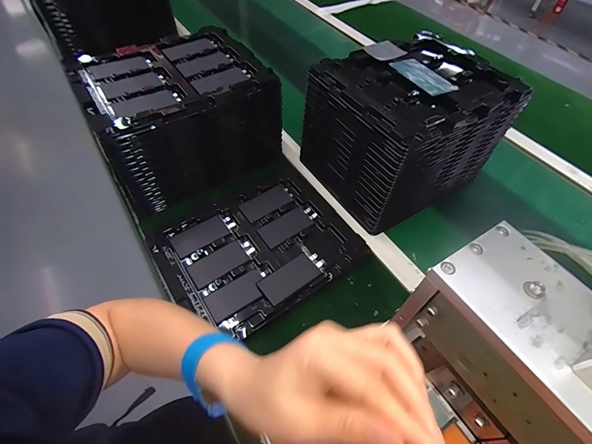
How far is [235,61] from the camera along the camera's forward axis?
1.776ft

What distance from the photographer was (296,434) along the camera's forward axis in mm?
182

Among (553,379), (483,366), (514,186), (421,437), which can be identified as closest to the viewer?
(421,437)

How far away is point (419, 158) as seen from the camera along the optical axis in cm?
42.3

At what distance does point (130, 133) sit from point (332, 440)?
16.54 inches

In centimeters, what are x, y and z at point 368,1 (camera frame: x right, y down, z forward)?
(25.8, -77.7, 113.2)

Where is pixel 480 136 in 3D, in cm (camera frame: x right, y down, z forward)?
(28.0, -13.0, 48.7)

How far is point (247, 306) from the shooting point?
42.6 centimetres

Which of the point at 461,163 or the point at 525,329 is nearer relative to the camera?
the point at 525,329

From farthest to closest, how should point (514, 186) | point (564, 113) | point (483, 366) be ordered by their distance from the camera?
point (564, 113)
point (514, 186)
point (483, 366)

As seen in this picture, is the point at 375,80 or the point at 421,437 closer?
the point at 421,437

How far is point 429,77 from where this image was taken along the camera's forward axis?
0.490 meters

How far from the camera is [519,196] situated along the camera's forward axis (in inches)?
24.20

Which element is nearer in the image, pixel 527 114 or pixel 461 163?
pixel 461 163

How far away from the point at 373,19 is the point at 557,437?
130.4 cm

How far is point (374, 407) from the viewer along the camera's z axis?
16.7cm

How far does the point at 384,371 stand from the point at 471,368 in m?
0.091

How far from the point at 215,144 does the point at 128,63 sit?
20.3 centimetres

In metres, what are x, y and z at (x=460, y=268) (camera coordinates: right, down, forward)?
(0.113, 0.032, 0.220)

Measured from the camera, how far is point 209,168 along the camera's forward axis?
54.8 centimetres

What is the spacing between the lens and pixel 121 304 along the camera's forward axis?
34.2 cm

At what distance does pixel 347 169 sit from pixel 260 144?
16.5cm

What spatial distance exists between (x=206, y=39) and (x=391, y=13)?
899 millimetres
